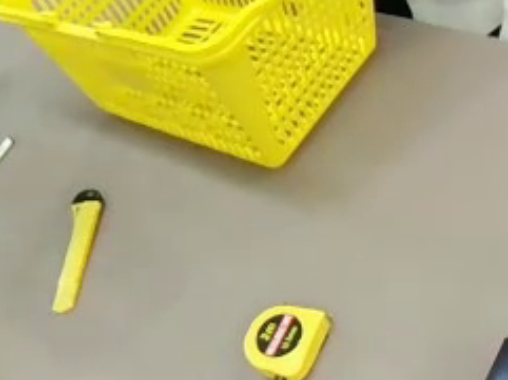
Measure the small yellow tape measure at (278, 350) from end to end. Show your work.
Real span ≈ 5.9 cm
Edges: (266, 376), (300, 308)
Span in the image = √((300 − 266)² + (376 − 308)²) = 76 px
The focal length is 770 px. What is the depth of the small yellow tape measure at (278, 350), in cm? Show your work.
Distance from the camera = focal length × real span ÷ span in the image = 770 × 5.9 ÷ 76 = 59.8 cm
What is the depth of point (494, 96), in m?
0.669
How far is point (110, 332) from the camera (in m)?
0.747
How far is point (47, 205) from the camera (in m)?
0.923
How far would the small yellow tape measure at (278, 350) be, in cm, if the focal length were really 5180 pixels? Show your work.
Distance from the camera = focal length × real span ÷ span in the image = 5180 × 5.9 ÷ 76 = 402.1 cm
